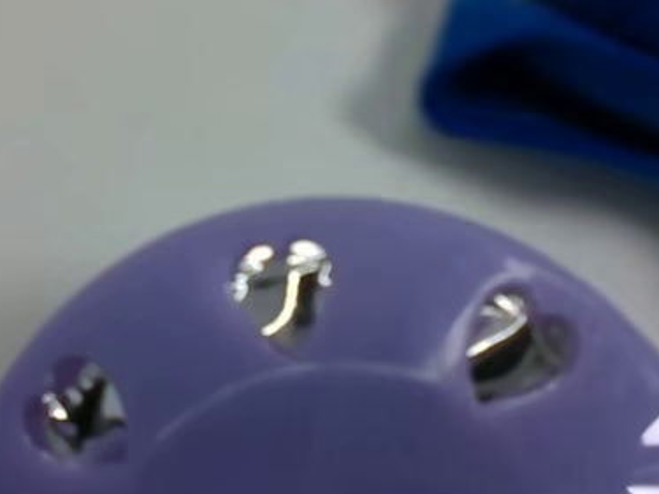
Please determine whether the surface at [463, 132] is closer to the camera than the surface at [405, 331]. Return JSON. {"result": false}
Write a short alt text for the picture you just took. Close-up of a round purple object with reflective heart shapes along its edge, with a blurred blue item behind it on a pale surface.
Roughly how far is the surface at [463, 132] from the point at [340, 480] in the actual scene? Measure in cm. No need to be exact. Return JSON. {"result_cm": 9}
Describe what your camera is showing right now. A rounded purple object with shiny heart shapes near its rim fills the lower part of the view. It sits against a pale, whitish surface, and a blurry blue item with a dark fold or opening is in the upper right corner.
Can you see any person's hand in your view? No, there is no hand in view.
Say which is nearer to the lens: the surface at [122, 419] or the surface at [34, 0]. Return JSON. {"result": "surface at [122, 419]"}
